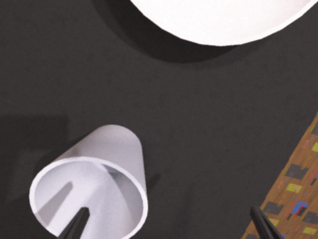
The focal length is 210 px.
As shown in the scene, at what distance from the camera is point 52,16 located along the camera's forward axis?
0.179 m

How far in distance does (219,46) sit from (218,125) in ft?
0.243

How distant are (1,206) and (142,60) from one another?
0.770 feet

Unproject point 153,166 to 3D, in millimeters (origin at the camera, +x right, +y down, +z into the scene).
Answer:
(-6, 51, 232)

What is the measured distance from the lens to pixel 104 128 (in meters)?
0.202

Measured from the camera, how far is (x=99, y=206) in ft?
0.644

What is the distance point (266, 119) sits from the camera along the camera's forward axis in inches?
8.12

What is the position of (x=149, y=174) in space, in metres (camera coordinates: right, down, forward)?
(-0.010, 0.060, 0.235)

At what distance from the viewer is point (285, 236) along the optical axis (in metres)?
1.496

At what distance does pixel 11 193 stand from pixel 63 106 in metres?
0.128

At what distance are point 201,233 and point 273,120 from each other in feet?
0.545

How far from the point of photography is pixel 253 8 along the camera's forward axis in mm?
155

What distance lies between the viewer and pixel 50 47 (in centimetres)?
18.8

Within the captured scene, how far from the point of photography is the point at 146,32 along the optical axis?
0.592 feet

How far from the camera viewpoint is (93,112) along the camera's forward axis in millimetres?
210

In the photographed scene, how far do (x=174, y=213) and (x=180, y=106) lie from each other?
0.442ft

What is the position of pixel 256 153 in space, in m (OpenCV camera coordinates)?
(0.103, 0.035, 0.221)
